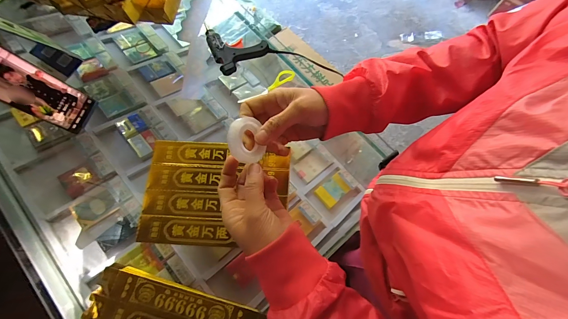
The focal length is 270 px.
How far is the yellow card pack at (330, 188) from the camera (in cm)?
67.4
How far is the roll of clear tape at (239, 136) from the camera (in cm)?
29.9
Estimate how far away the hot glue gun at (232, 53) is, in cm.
55.1
